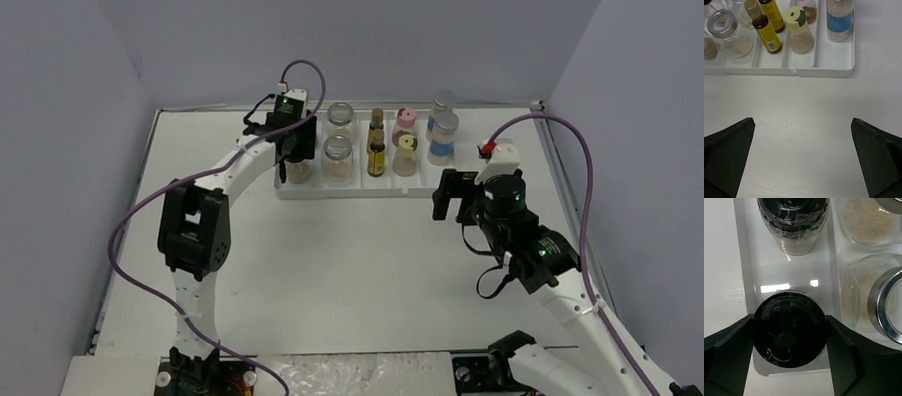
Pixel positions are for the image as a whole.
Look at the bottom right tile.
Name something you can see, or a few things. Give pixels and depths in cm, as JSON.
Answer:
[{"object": "silver-rimmed jar", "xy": [901, 303], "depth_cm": 23.5}, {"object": "black-capped bottle", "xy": [789, 328], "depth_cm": 11.3}]

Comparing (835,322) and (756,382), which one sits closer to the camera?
(835,322)

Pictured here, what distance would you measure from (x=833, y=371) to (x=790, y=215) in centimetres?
11.7

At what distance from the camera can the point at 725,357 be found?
0.084m

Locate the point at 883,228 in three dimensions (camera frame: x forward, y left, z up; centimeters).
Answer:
(22.1, -10.8, 9.2)

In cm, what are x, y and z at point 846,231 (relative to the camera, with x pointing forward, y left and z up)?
(22.6, -6.1, 9.0)

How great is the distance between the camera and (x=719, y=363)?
78 mm

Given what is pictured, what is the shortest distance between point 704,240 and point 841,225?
0.198 m

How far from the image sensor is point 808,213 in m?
0.121

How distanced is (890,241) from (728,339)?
0.238 m

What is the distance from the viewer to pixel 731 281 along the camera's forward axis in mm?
232

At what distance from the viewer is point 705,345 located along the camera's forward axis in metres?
0.075

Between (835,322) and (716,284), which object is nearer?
(835,322)

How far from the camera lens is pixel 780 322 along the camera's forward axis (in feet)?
0.378

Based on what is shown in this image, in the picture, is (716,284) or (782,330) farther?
(716,284)

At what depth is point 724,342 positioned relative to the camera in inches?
3.24

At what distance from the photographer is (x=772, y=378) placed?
0.245 meters

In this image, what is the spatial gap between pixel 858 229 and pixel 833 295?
0.096m
